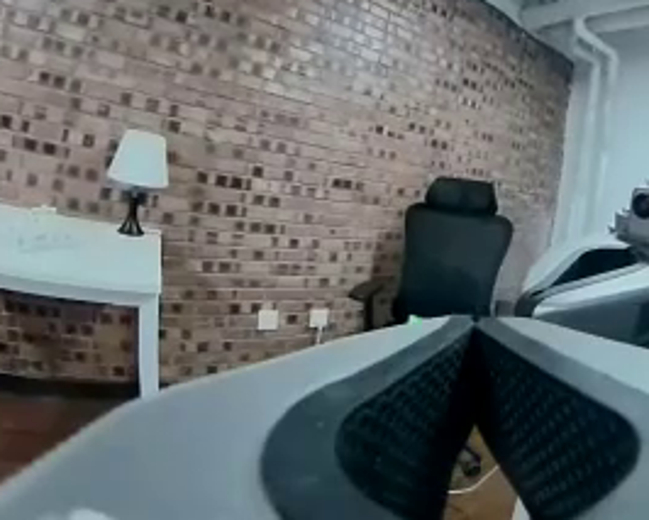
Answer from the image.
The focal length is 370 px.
Of pixel [589, 32] and pixel [542, 64], which one is farther from the camera? Use a full sentence.
Answer: Between pixel [542, 64] and pixel [589, 32], the one lying at greater depth is pixel [542, 64].
Measure the straight-line distance from pixel [286, 15] to pixel [528, 396]. Use a full sentence.
Answer: As the crow flies, pixel [286, 15] to pixel [528, 396] is 1.74 meters.
What's the range from the camera to pixel [291, 313]? Use a full sentence.
Answer: Pixel [291, 313] is at a depth of 1.89 meters.
Please compare pixel [286, 15] and pixel [520, 57] and say which is nearer to the camera. Use a full sentence.
Answer: Checking pixel [286, 15] against pixel [520, 57], the one with less depth is pixel [286, 15].
